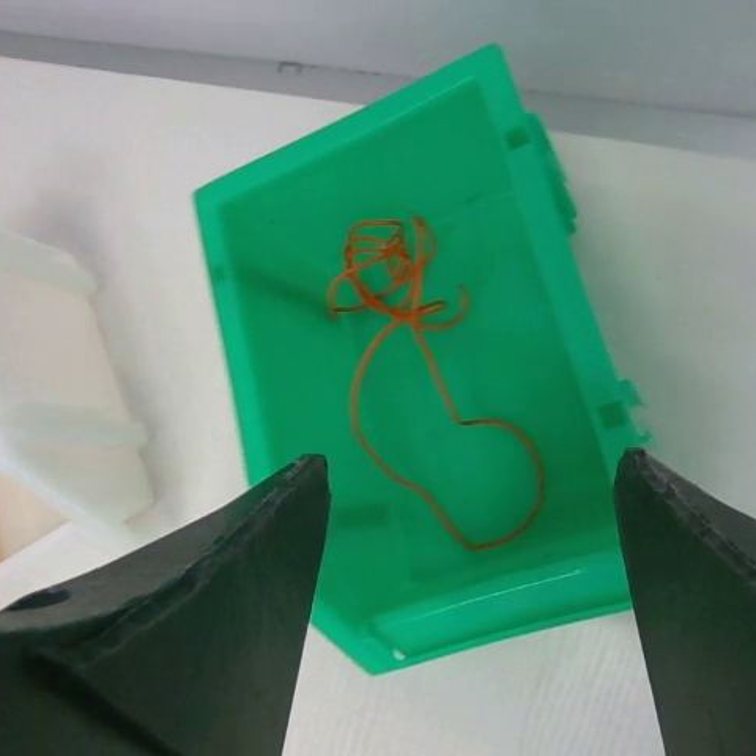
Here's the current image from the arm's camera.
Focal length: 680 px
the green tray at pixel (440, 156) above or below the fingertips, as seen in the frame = Above.
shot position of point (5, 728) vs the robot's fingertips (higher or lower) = Lower.
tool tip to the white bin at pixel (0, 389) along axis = 3.3 inches.
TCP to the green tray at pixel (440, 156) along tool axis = 5.4 inches.
